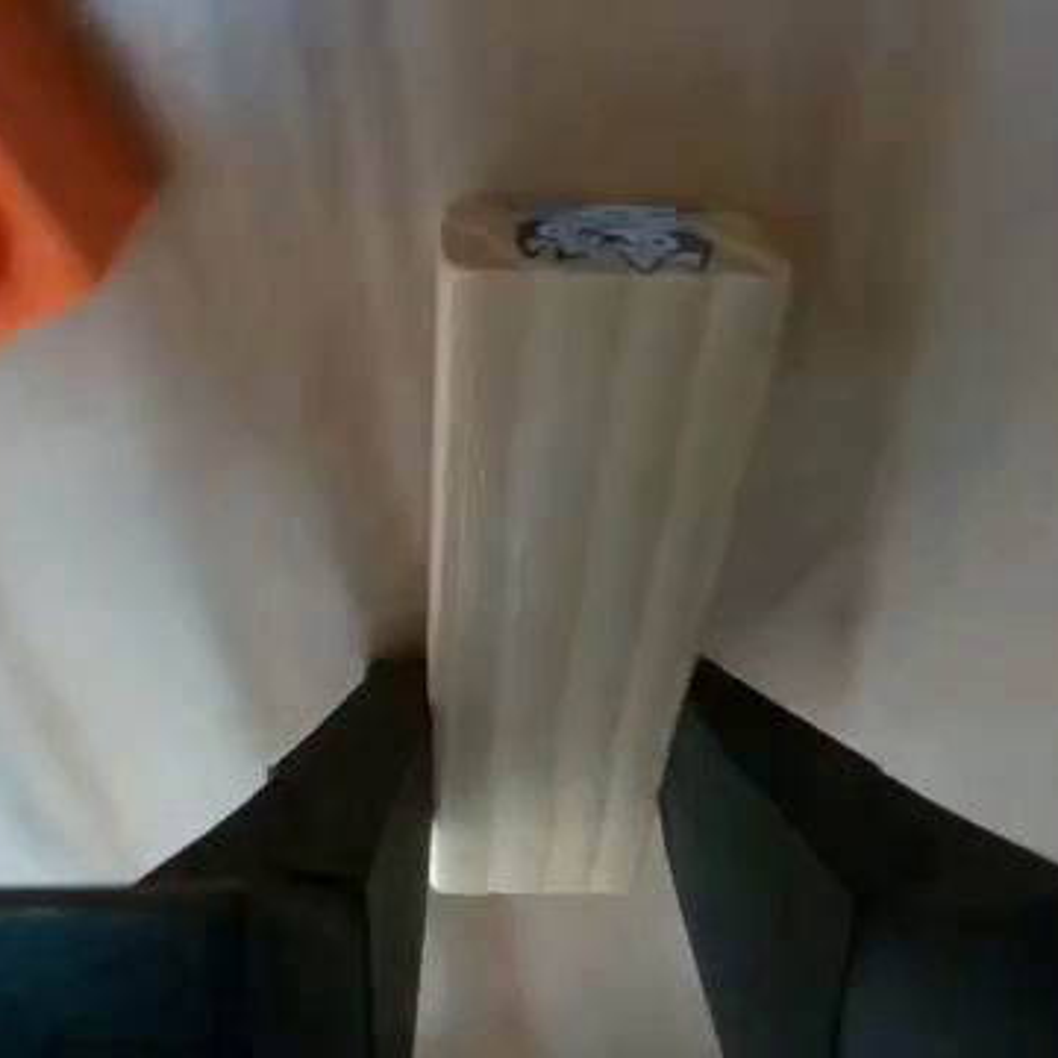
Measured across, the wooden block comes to 2.5 cm.
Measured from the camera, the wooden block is 7.8 cm away.
